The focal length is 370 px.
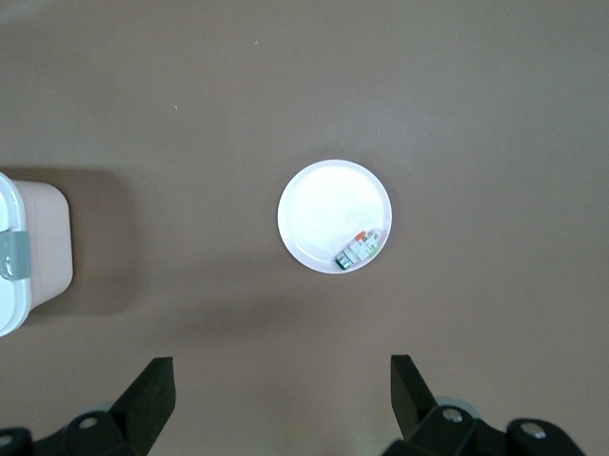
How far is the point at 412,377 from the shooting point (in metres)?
0.13

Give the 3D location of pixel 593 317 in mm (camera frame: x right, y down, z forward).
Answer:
(485, 150, 616)

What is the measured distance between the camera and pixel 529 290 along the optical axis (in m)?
0.62

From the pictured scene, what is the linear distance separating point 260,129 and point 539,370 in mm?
631

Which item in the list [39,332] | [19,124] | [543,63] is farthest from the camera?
[39,332]

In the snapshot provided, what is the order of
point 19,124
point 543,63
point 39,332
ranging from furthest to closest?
point 39,332 → point 19,124 → point 543,63

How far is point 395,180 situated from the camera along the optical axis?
607 millimetres

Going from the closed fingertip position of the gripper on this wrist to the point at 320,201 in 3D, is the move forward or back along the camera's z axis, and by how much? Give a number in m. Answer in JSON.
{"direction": "forward", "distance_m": 0.449}

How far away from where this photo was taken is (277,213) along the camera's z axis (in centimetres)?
62.2

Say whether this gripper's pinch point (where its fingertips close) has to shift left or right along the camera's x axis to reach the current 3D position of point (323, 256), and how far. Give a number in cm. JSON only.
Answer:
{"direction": "right", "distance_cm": 3.8}

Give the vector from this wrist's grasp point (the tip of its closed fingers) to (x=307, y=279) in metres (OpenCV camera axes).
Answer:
(0.013, 0.026, 0.467)

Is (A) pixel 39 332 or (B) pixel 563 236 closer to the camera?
(B) pixel 563 236

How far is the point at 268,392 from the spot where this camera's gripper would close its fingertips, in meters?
0.55

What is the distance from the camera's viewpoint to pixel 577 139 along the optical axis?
0.59 meters

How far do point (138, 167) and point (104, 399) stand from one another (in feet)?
1.41

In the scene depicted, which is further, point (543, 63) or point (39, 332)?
point (39, 332)

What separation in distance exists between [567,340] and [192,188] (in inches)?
27.14

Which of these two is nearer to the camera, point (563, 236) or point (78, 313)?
point (563, 236)

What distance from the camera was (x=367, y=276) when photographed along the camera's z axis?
626 millimetres

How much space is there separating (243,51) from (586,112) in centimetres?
55.9

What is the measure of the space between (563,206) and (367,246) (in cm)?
33.1

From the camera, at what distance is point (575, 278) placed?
2.004ft

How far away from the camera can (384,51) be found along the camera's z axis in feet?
1.92

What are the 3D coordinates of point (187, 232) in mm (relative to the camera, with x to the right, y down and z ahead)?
(-204, 5, 631)

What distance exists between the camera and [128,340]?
0.66 meters

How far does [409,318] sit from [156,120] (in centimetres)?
54.4

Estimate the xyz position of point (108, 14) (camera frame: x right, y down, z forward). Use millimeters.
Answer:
(-326, -353, 597)
